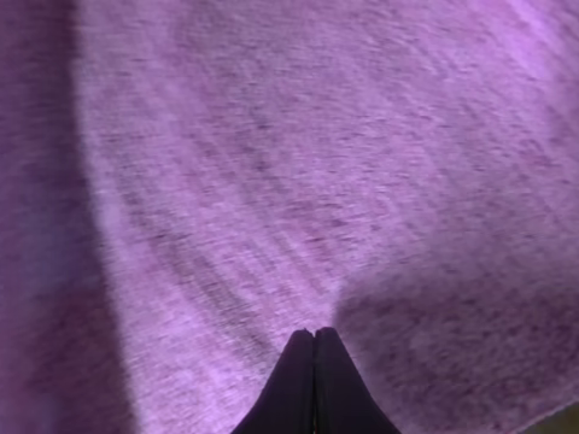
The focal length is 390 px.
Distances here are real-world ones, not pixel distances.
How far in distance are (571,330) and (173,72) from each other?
5.00 inches

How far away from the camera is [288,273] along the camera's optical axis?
10.5cm

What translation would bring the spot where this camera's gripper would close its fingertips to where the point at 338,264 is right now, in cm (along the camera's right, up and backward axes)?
(0.8, 2.2, -0.8)

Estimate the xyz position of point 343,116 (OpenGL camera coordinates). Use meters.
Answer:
(0.014, 0.027, -0.104)

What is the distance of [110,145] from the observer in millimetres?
119

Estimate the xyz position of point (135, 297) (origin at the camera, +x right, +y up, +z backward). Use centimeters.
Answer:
(-4.5, -2.3, -11.7)

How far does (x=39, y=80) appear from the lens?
12.0 cm

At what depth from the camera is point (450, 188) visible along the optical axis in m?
0.099

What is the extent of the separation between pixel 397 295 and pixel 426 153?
0.038 m

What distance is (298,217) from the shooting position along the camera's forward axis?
106mm

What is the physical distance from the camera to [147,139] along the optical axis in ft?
0.381

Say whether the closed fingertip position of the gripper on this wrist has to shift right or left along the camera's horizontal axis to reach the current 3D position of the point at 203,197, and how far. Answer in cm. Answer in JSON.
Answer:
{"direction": "left", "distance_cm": 2.9}

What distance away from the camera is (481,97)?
9.7 cm

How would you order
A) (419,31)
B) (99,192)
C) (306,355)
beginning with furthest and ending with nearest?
(99,192) > (419,31) > (306,355)

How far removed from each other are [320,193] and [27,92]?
0.093 m

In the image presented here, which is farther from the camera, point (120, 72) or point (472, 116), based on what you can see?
point (120, 72)

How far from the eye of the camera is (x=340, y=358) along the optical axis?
0.076m

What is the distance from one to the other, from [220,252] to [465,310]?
0.218 feet

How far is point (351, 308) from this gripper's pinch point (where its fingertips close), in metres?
0.017

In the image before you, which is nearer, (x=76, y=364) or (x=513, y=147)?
(x=513, y=147)

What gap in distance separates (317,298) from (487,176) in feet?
0.177

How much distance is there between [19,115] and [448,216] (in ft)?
0.416

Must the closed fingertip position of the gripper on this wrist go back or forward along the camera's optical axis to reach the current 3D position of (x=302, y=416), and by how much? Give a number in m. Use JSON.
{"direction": "back", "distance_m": 0.036}

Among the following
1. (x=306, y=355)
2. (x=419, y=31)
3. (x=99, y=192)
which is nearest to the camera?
(x=306, y=355)

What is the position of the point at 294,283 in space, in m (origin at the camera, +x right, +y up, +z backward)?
(0.002, -0.018, -0.105)

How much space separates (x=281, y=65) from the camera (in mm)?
106
